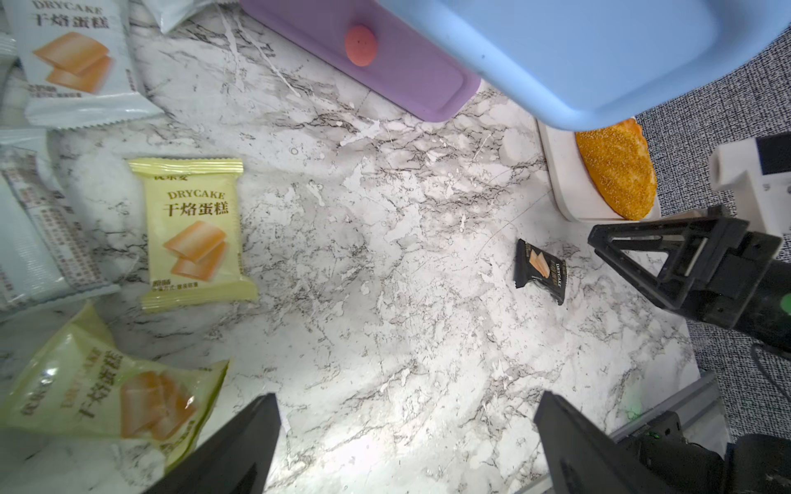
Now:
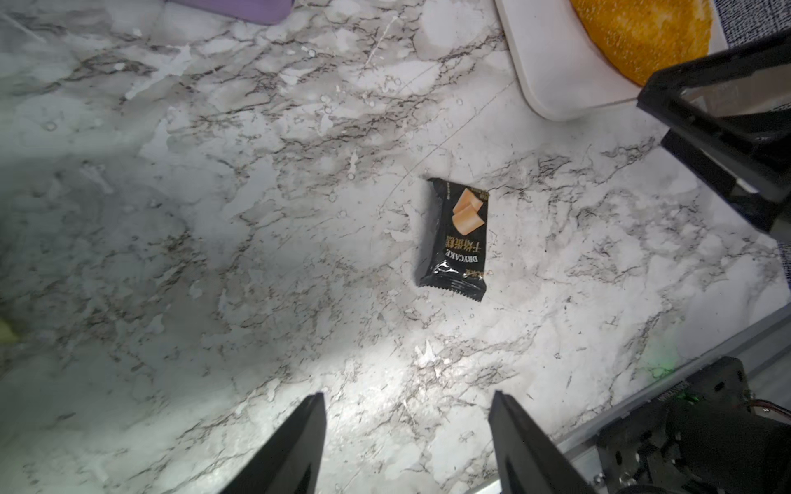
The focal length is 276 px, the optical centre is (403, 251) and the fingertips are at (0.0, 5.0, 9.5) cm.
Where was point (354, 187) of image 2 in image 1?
[462, 237]
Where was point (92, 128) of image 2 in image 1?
[318, 159]
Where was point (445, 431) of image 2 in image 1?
[508, 434]
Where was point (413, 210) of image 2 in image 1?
[494, 262]
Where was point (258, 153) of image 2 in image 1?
[411, 200]
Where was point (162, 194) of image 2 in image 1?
[353, 214]
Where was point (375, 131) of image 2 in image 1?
[476, 203]
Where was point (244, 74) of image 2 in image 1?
[407, 147]
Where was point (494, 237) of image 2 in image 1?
[539, 292]
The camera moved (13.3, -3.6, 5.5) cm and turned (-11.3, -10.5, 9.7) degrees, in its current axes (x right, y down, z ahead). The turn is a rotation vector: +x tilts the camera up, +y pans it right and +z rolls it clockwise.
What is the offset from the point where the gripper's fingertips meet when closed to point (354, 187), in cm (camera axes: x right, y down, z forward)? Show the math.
Same point in image 1: (462, 237)
Lens distortion: small
Without the rotation = (462, 237) rotated by (11.3, 10.5, -9.7) degrees = (512, 163)
Disparity in x = 512 - 354 = 158 px
Pixels from centre = 512 - 403 = 109 px
Depth = (focal length * move right - pixels from centre * move ahead) / disparity = (276 * 13.3 - 109 * 5.5) / 158 = (3670.8 - 599.5) / 158 = 3071.3 / 158 = 19.4 cm
Right of the camera: about -3.5 cm
Down from the camera: about -4.3 cm
From the fingertips = (right, down, depth) - fingertips = (-3.5, -4.3, 19.4) - (0.0, 5.0, 9.5) = (-3.5, -9.3, 9.9) cm
If I closed now, would that point be between the fingertips? no
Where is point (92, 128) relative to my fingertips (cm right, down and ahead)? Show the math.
Same point in image 1: (318, 159)
Lens distortion: small
Without the rotation = (318, 159) rotated by (11.3, 10.5, -9.7) degrees = (347, 112)
Disparity in x = 347 - 92 = 255 px
Pixels from centre = 347 - 403 = -56 px
Depth = (focal length * move right - pixels from centre * move ahead) / disparity = (276 * 13.3 - (-56) * 5.5) / 255 = (3670.8 - (-308)) / 255 = 3978.8 / 255 = 15.6 cm
Right of the camera: about -17.7 cm
Down from the camera: about -6.5 cm
From the fingertips = (right, down, depth) - fingertips = (-17.7, -6.5, 15.6) - (0.0, 5.0, 9.5) = (-17.7, -11.5, 6.1) cm
If I closed now, would that point be between the fingertips? no
